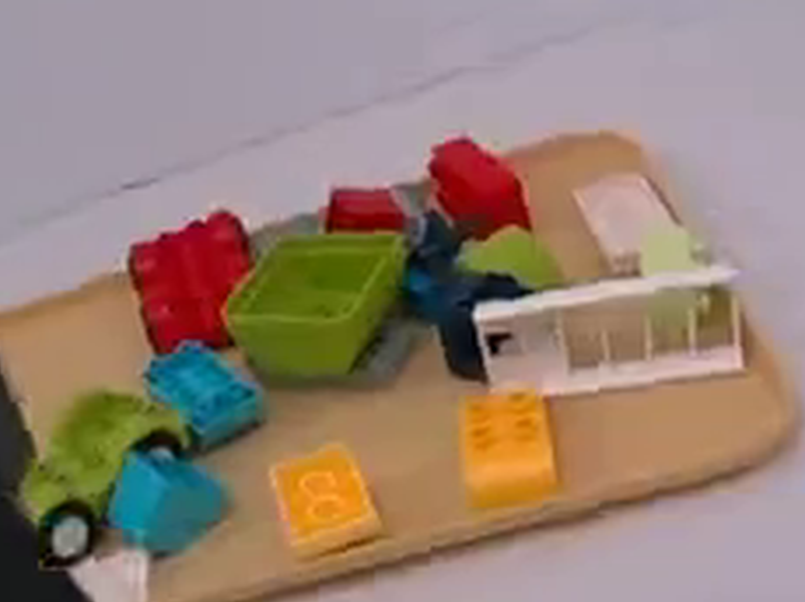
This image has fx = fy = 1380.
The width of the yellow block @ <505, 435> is 31 mm.
